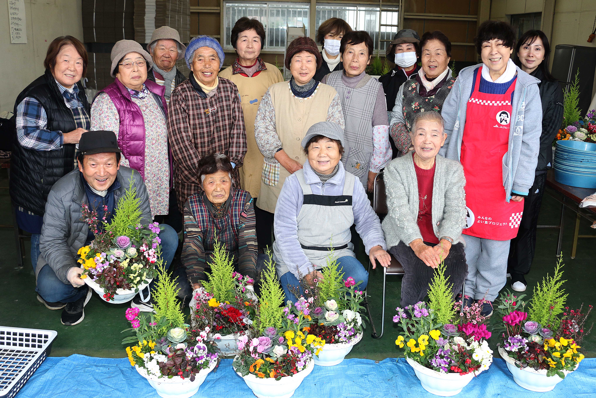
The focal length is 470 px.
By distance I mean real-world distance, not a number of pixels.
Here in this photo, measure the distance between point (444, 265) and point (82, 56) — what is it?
2.56 meters

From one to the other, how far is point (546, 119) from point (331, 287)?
1.96 metres

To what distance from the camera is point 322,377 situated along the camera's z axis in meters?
2.32

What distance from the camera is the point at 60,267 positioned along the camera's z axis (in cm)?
267

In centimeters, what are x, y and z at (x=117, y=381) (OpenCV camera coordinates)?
(-88, 89, 230)

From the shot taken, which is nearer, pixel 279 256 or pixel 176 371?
pixel 176 371

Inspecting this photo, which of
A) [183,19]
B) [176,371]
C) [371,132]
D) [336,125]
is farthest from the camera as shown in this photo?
[183,19]

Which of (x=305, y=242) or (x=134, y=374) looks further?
(x=305, y=242)

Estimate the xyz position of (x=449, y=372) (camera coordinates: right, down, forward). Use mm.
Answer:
(677, 773, 2111)

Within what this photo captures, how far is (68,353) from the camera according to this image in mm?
2600

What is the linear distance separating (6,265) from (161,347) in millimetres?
2425

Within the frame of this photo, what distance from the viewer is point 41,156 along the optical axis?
9.70 feet

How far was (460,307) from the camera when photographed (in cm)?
266

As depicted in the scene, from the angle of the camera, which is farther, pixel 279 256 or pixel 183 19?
pixel 183 19

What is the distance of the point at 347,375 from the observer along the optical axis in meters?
2.37

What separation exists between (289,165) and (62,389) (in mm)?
1770

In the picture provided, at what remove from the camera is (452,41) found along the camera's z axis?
9.37 metres

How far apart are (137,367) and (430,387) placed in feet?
4.39

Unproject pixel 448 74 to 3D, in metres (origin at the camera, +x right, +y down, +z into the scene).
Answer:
(1.02, -0.84, 3.21)

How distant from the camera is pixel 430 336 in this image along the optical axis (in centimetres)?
220

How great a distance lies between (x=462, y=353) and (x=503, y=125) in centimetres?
139

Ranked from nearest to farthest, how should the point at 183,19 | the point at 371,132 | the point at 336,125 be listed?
the point at 336,125 < the point at 371,132 < the point at 183,19

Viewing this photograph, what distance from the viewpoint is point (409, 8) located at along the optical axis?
30.1ft
